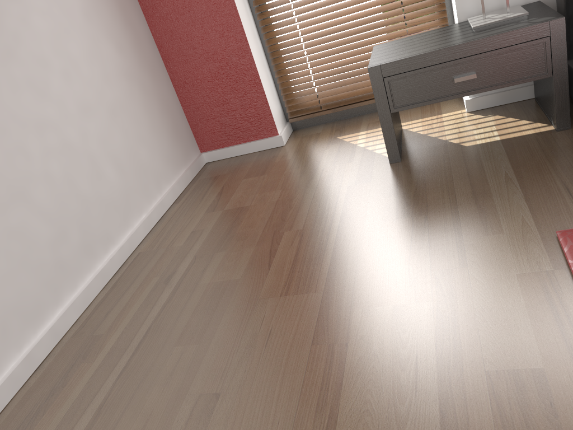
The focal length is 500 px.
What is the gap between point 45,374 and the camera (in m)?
1.56

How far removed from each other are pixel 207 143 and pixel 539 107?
173 centimetres

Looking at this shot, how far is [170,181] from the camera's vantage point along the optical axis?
101 inches

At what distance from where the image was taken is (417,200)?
5.89ft

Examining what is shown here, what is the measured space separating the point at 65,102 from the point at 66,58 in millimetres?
193

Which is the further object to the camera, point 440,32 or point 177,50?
point 177,50

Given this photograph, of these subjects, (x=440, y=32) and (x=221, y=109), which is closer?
(x=440, y=32)

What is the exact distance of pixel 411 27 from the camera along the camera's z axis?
253 centimetres

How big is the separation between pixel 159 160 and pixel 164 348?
1.25 meters

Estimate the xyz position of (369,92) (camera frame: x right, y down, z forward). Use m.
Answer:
(0.45, -0.67, 2.71)

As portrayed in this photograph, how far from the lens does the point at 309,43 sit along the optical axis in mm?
2670

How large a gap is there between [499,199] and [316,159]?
1.00m

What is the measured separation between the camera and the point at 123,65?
235 cm

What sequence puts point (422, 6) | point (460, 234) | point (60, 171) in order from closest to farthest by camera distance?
1. point (460, 234)
2. point (60, 171)
3. point (422, 6)

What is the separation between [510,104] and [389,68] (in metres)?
0.73

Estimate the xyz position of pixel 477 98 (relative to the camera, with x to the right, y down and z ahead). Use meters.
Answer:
(0.90, -0.55, 2.34)

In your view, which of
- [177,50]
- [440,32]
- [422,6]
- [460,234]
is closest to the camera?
[460,234]

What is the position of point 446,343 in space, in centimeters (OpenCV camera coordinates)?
(38, 30, 117)

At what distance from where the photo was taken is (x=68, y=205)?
1.87 m

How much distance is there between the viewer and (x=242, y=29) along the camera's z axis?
252cm

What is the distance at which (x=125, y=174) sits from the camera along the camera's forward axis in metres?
2.23

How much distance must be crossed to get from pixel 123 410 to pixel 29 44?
1.35 metres

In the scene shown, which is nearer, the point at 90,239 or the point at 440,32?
the point at 90,239
